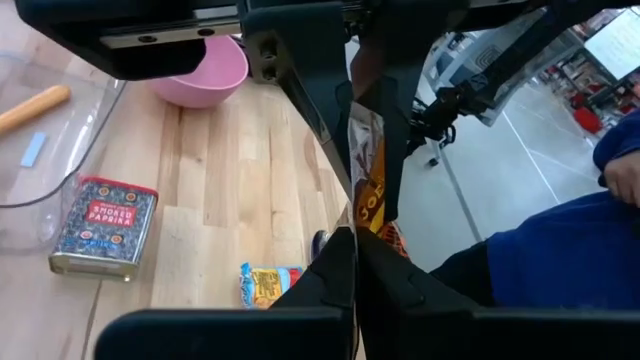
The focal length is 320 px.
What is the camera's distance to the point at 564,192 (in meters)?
3.415

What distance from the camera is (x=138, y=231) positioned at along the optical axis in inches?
11.64

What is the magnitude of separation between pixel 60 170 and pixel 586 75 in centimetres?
637.5

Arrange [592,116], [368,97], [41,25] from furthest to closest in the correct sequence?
[592,116] > [368,97] > [41,25]

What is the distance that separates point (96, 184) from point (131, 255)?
0.255 ft

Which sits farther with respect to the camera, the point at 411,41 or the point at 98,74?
the point at 98,74

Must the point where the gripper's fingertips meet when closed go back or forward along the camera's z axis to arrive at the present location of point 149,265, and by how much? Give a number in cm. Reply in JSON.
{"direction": "forward", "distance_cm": 21.6}

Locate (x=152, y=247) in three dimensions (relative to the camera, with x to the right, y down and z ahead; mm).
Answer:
(-178, 67, 336)

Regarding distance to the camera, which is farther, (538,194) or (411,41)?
(538,194)

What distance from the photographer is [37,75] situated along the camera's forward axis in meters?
0.372

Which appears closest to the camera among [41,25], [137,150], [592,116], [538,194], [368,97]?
[41,25]

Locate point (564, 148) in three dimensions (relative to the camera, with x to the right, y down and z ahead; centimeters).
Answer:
(321.4, -46.0, 426.4)

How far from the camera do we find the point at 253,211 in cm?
42.4

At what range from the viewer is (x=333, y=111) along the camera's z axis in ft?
0.363

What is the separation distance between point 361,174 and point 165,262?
0.297m

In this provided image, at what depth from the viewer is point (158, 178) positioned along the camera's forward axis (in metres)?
0.380

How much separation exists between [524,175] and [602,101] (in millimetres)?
2529

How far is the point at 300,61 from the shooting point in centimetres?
10.3

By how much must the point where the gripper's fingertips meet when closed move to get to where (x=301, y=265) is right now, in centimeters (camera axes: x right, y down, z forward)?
(-3.8, 8.7, 30.7)

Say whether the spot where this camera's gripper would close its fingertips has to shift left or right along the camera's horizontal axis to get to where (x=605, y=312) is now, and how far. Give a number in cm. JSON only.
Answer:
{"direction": "right", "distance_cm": 2.1}

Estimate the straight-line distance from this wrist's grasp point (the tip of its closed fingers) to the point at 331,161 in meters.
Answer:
0.030

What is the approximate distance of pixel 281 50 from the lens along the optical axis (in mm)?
104

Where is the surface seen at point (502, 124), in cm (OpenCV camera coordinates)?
(212.2, -69.2, 380.2)

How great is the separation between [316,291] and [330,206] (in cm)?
43.7

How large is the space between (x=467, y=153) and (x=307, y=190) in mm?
2769

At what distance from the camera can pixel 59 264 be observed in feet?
0.879

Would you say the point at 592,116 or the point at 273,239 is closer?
the point at 273,239
